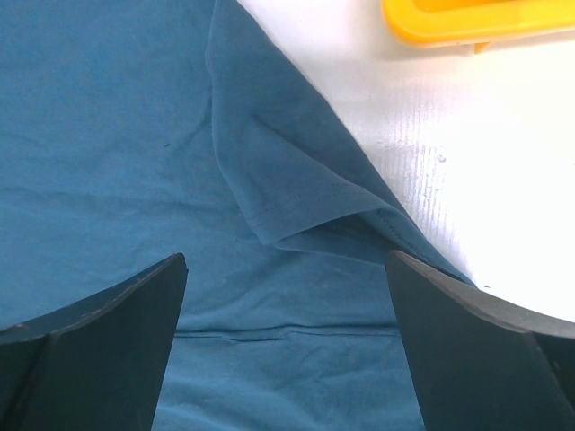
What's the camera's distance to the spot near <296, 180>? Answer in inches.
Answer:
The spot near <296, 180> sits about 7.5 inches away.
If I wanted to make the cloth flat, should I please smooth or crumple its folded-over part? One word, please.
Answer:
Smooth
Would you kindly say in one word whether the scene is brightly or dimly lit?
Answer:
Brightly
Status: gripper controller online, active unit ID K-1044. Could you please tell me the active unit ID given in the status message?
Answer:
The active unit ID is K-1044.
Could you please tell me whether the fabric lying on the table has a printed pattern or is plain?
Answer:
The fabric is plain, with no printed pattern visible.
